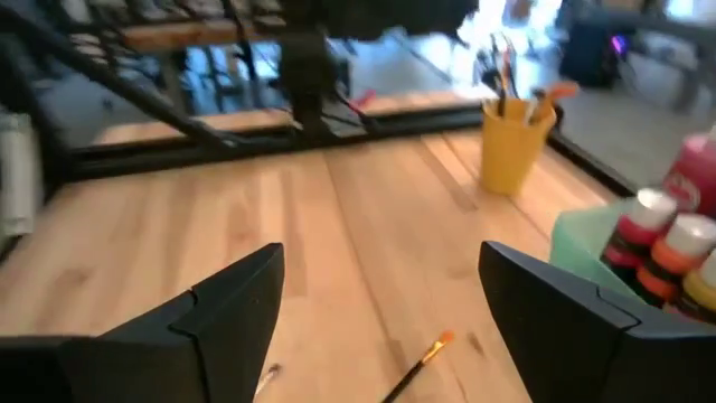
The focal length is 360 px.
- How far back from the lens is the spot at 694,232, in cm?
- 26.6 cm
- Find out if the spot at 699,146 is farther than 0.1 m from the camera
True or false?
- true
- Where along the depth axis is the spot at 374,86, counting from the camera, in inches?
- 116.6 in
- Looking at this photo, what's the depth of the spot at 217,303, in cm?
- 6.7 cm
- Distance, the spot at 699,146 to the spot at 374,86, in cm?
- 280.9 cm
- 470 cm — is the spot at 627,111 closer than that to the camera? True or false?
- true
